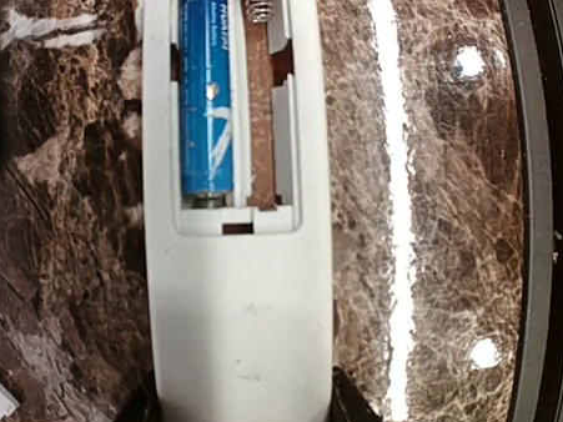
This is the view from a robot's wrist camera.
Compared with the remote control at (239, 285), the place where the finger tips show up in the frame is lower.
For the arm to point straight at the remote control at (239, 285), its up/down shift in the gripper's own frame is 3.5cm up.
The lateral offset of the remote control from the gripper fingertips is 0.2cm left.
